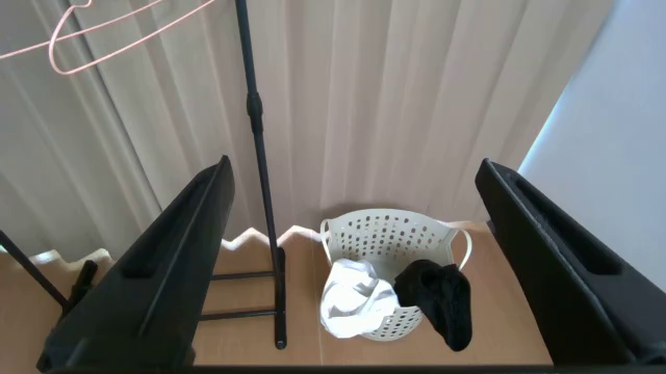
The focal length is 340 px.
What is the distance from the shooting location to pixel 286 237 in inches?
60.26

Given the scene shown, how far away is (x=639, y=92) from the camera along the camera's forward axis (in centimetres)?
89.4

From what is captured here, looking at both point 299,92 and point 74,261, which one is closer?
point 299,92

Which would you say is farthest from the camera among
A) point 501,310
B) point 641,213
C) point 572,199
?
point 501,310

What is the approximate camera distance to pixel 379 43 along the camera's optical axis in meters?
0.952

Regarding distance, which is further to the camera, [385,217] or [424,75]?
[385,217]

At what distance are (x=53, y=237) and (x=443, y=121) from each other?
153.8 centimetres

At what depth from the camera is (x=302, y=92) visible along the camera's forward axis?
106.6cm

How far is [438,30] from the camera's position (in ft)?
3.102

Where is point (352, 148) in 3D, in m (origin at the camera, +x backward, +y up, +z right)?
(-1.229, 0.143, 0.074)

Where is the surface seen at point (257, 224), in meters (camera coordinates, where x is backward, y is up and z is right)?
(-1.479, -0.162, -0.322)

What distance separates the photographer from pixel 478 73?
1.055 metres

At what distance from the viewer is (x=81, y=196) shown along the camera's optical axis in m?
1.150

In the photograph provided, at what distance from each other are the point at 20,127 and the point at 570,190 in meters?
1.729

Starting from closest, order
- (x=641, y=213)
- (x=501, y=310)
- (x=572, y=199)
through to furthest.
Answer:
(x=641, y=213), (x=572, y=199), (x=501, y=310)

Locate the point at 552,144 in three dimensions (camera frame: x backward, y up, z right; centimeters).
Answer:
(-120.4, 15.2, 78.4)

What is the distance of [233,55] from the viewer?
0.935m

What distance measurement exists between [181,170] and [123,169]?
0.178 m

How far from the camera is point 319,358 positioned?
1159 millimetres

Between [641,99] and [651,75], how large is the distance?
2.37 inches

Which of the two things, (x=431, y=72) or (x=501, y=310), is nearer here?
(x=431, y=72)

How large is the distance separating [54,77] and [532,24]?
4.367 feet

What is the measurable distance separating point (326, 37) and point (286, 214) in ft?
2.527
